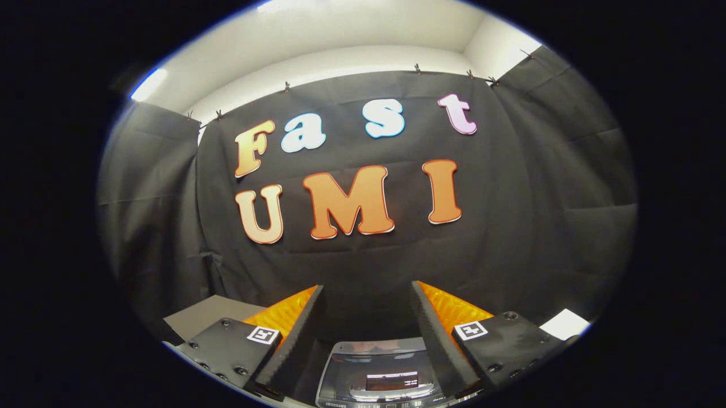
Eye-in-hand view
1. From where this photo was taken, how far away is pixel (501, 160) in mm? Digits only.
739
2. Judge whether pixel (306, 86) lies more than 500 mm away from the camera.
Yep.
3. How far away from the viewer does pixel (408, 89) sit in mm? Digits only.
795
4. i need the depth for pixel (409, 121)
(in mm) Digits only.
786
